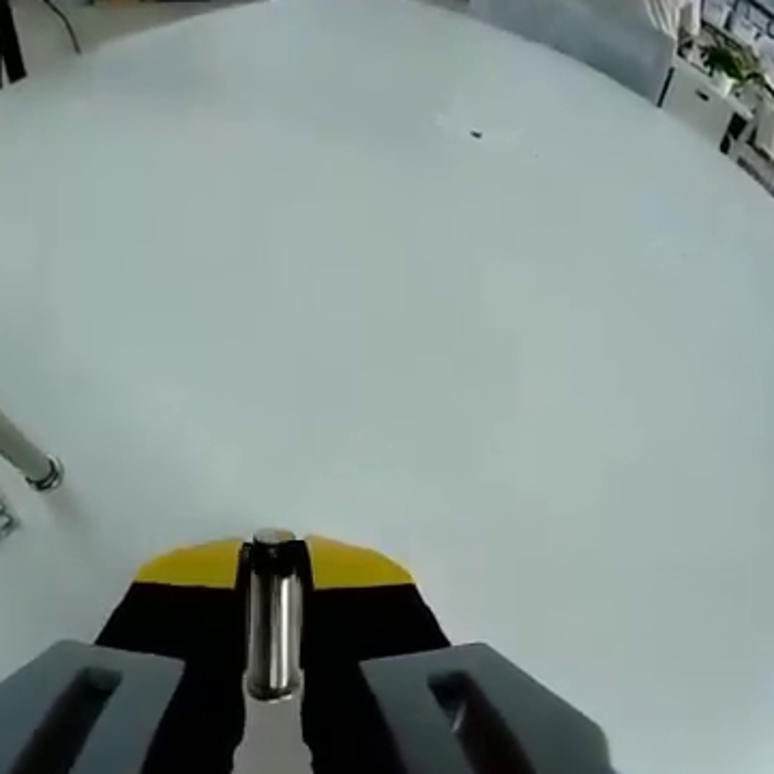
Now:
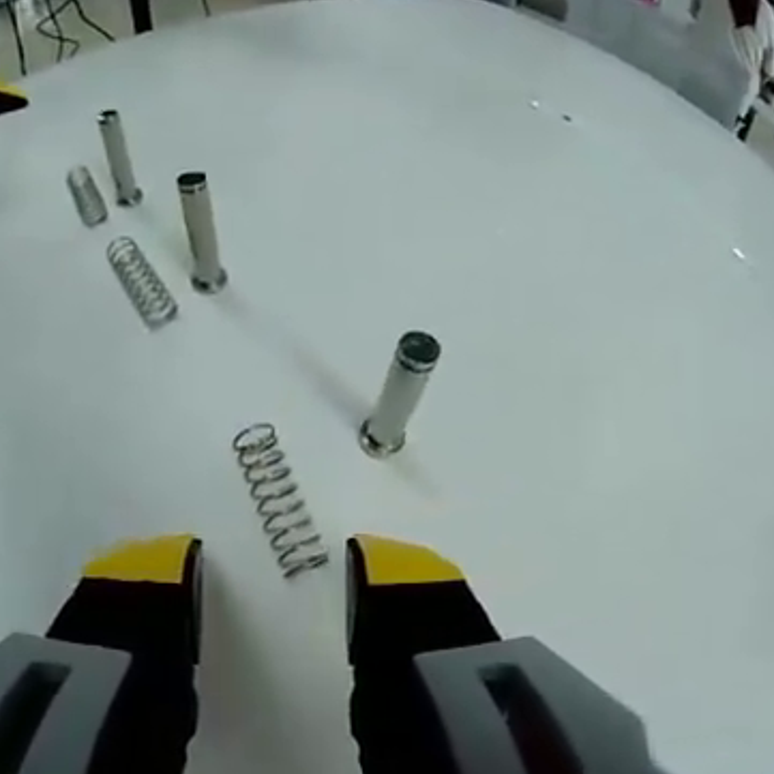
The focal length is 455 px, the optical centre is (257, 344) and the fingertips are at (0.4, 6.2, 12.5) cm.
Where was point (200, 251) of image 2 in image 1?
[19, 461]
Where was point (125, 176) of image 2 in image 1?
out of view
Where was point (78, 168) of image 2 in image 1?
out of view
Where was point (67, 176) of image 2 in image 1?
out of view
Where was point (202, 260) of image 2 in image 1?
[25, 466]
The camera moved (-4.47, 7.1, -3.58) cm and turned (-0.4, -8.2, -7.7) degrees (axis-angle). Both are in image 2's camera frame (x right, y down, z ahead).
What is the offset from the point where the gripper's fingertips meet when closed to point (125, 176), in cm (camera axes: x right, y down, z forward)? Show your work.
Match in image 1: out of view, so can't triangulate
Depth ≈ 24.1 cm
Right of the camera ≈ -7.6 cm
Down from the camera ≈ -9.6 cm
Offset = (right, down, depth) − fingertips = (-7.6, -9.6, 24.1) − (0.4, 6.2, 12.5) = (-8.0, -15.8, 11.6) cm
Between the fingers? no
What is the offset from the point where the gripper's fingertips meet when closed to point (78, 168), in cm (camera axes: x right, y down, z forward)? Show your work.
Match in image 1: out of view, so can't triangulate
Depth ≈ 26.4 cm
Right of the camera ≈ -11.7 cm
Down from the camera ≈ -11.5 cm
Offset = (right, down, depth) − fingertips = (-11.7, -11.5, 26.4) − (0.4, 6.2, 12.5) = (-12.1, -17.7, 13.9) cm
Between the fingers? no
